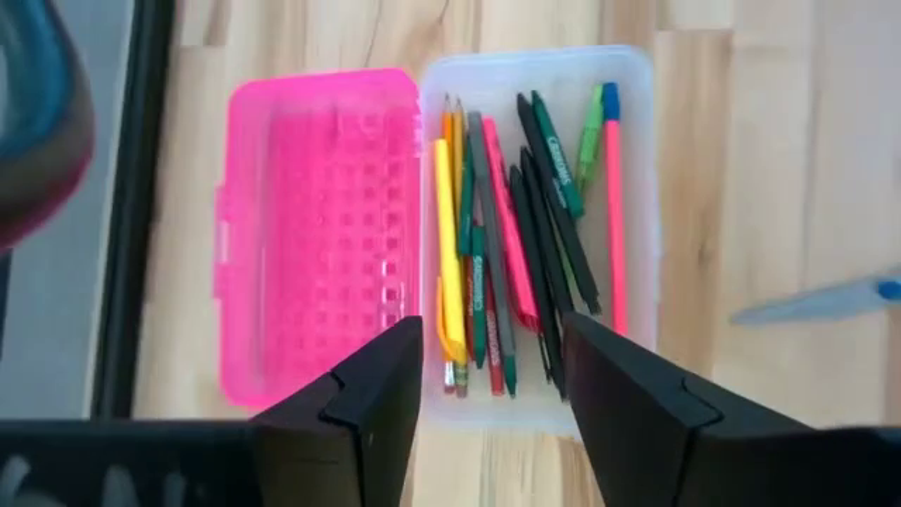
what side of the gripper is the blue-handled scissors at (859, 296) on, horizontally speaking, in this image?
Answer:
Right
Which 3D move takes the box at (483, 78) to the yellow pen at (455, 335), stated as camera left/right, up/down and forward/back distances? Round it.
Answer:
Left by 2 centimetres, down by 16 centimetres, back by 1 centimetre
The direction from the box at (483, 78) to the blue-handled scissors in the image: down or up?
Answer:
Down
Would a 7 centimetres advance along the gripper axis leave the fingertips short of the level of the blue-handled scissors?
Answer:
Yes
